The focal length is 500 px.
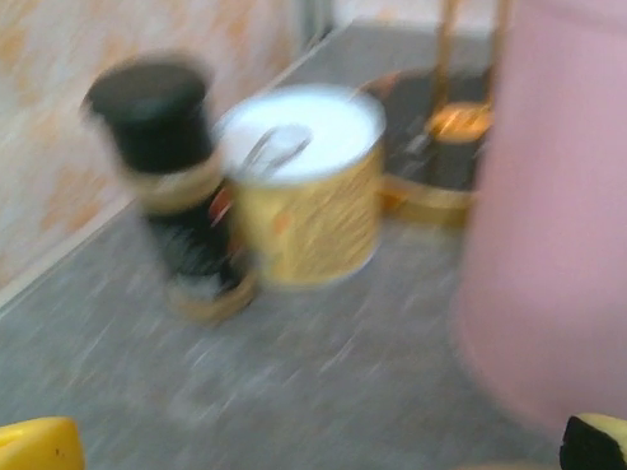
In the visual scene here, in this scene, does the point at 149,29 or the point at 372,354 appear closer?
the point at 372,354

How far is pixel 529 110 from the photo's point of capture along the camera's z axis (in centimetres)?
12.7

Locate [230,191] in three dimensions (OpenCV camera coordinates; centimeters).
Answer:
(-3.2, -1.7, 19.5)

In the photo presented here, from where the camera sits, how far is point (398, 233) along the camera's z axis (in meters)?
0.26

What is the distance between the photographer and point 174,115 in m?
0.16

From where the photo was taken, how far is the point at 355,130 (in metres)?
0.22

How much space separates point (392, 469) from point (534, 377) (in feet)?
0.18

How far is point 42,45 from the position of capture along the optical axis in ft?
0.99

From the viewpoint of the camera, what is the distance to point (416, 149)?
0.28 metres

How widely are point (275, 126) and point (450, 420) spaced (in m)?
0.14

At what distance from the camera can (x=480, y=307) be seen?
17.8 cm

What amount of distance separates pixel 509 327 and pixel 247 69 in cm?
39.6

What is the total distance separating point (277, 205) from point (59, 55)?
0.21 metres

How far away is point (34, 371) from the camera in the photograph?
0.20 metres

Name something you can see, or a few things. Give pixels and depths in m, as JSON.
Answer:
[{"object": "pink cup", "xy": [598, 194], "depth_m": 0.118}]

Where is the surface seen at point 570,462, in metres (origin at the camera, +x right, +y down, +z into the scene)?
(0.047, 0.041, 0.089)

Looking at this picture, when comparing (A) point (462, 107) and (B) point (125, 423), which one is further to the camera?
(A) point (462, 107)
